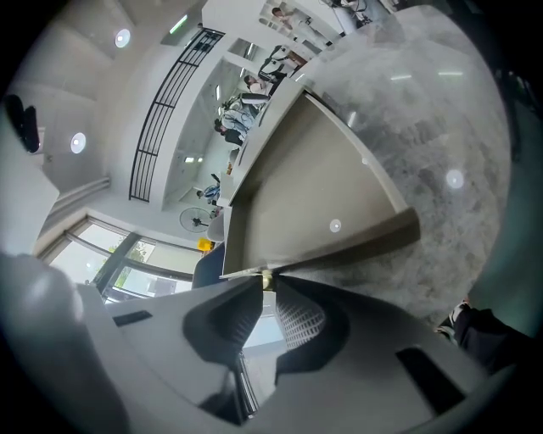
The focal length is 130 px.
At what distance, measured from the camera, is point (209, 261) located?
1.412ft

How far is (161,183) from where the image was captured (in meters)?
3.134

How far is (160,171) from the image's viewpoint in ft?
9.857

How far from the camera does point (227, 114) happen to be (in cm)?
165.2

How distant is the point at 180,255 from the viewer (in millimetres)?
2733

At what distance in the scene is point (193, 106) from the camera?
267.7 cm

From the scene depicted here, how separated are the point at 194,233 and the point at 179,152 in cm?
277.3

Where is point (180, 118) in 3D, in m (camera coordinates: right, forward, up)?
(-2.629, 2.642, 2.686)

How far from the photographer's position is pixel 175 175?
3.910 meters

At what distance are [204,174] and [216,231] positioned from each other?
8095 mm

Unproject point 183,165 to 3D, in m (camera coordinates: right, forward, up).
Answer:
(-3.710, 4.498, 1.967)

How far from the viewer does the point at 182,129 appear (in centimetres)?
284.1

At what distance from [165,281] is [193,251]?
1223mm

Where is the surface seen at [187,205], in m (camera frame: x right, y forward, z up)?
(-3.477, 4.654, 0.311)

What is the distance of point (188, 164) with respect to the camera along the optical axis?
5.063 m

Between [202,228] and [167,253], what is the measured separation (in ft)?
4.165
